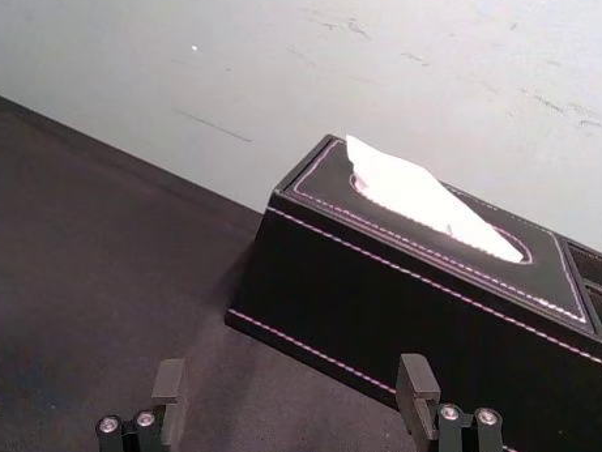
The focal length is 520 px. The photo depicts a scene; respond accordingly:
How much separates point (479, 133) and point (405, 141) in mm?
84

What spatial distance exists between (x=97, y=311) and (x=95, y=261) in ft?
0.15

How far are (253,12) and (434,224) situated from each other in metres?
0.44

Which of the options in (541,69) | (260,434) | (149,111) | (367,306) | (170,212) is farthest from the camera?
(149,111)

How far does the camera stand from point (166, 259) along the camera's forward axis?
343 mm

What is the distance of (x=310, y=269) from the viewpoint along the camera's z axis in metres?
0.28

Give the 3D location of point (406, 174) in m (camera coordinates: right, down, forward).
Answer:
(0.061, -0.030, 0.307)

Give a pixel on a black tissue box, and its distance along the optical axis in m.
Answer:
[449, 311], 0.263 m

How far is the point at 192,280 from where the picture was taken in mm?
334

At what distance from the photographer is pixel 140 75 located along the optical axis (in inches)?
27.62

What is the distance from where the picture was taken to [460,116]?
0.62m

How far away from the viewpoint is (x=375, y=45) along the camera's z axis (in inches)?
23.95

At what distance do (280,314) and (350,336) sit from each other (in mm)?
42

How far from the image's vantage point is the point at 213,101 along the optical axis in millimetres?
689

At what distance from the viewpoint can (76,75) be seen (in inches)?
28.70

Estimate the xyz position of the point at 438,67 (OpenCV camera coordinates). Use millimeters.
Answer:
(155, -180, 601)

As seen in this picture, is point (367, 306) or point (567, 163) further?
point (567, 163)

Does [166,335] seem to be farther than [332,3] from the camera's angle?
No
